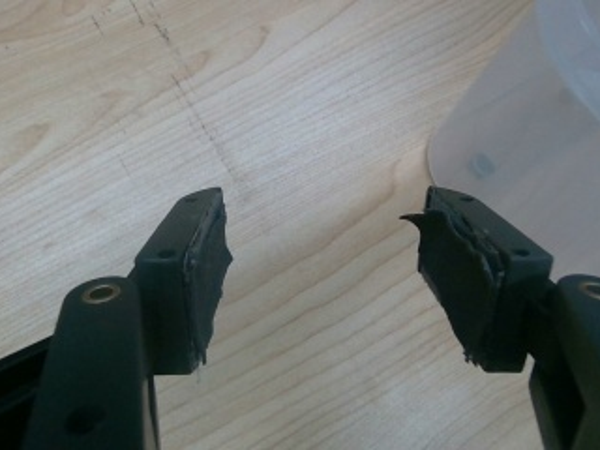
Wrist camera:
Input: So how far away from us is pixel (576, 229) in this picture?
Output: approximately 14.0 cm
Input: Check whether the distance from the camera to pixel (514, 59) exceeds 28 cm. Return a boolean.
Output: false
Input: How far away from the viewer does pixel (152, 66) sit?
Output: approximately 19.7 cm
Input: Quick one: depth of pixel (394, 175)?
Output: approximately 19.3 cm
Input: Compute the depth of pixel (314, 218) in camera coordinates.
Output: approximately 18.4 cm
Input: Check if pixel (593, 194) is closer to camera than pixel (175, 338). Return a boolean.
Output: false
Input: Quick check: how far is pixel (514, 59) from pixel (593, 194)?
Output: approximately 4.8 cm
